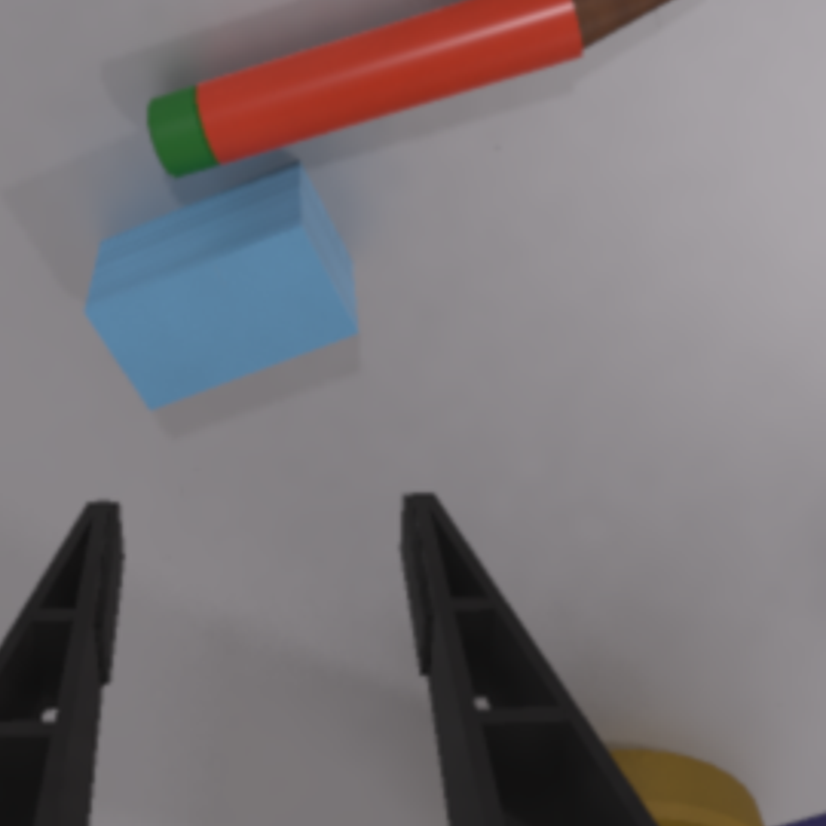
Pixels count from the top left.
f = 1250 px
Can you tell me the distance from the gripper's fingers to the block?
Roughly 4.0 in.
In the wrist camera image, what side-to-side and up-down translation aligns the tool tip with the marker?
Right by 1.1 in, up by 0.7 in.
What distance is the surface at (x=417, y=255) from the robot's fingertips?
Roughly 5.2 in.
